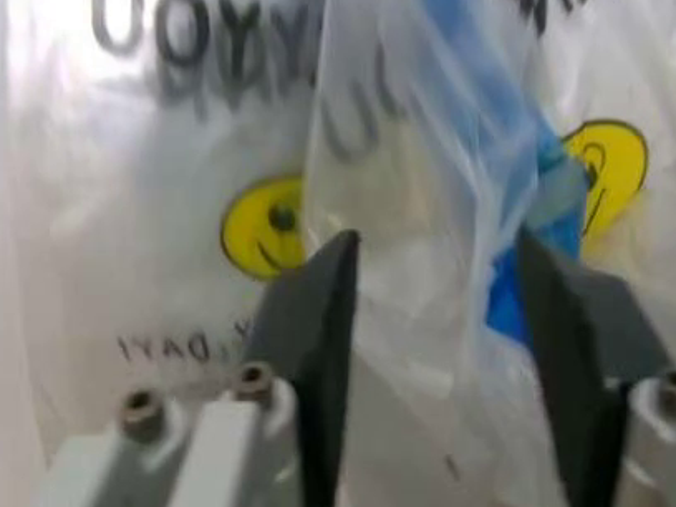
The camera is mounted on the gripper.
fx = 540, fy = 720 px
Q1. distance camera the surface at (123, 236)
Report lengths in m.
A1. Roughly 0.303 meters.

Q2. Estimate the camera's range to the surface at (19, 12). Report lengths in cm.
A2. Roughly 27.5 centimeters.

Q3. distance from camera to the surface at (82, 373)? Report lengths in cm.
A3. Roughly 32.3 centimeters.

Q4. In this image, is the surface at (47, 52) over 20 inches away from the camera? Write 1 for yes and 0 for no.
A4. 0

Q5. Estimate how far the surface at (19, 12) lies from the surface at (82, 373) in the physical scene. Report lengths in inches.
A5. Roughly 5.7 inches.

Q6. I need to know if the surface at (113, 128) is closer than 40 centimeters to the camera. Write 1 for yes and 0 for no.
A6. 1

